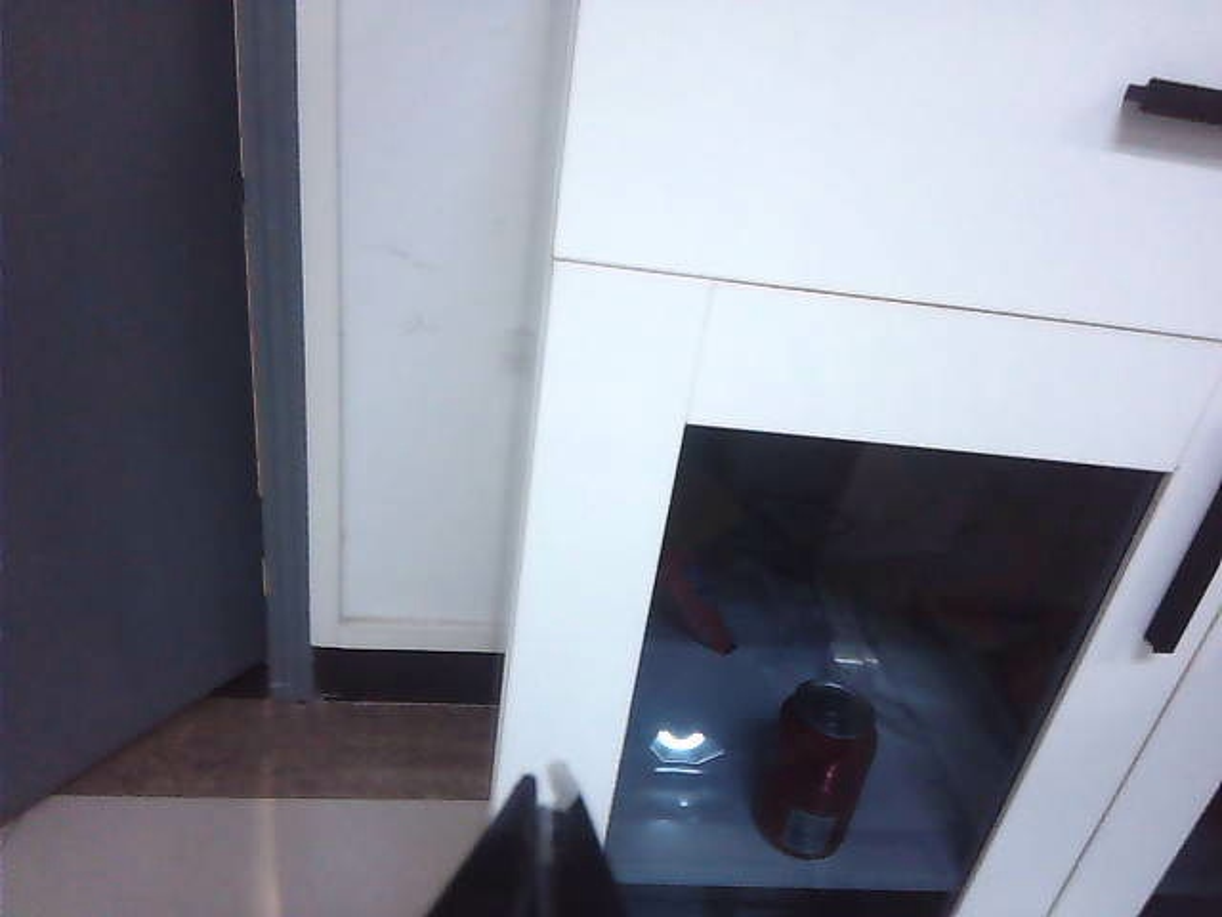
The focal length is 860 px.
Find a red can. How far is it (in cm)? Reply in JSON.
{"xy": [829, 736], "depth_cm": 55.6}
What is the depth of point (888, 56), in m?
0.34
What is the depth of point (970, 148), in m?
0.36
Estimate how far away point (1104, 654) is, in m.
0.50
